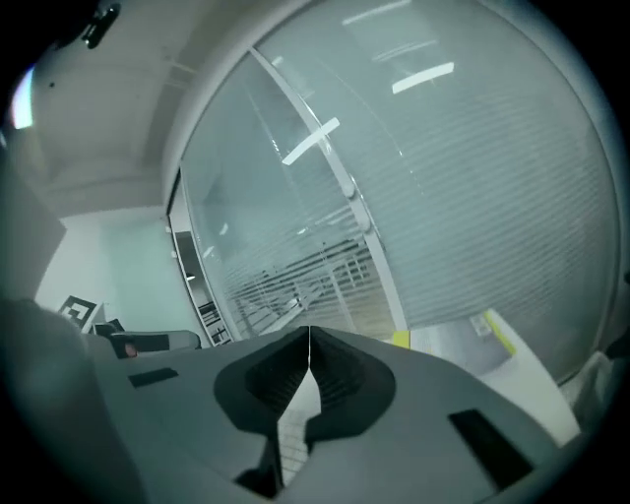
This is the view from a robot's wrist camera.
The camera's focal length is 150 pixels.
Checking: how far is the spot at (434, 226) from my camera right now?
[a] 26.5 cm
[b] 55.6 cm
a
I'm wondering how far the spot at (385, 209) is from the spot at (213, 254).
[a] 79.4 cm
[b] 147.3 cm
a
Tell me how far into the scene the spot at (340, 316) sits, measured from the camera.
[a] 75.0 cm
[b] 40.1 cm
b
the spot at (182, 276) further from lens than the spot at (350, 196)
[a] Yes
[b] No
a
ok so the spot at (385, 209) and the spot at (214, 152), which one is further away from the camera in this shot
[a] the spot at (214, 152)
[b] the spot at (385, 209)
a
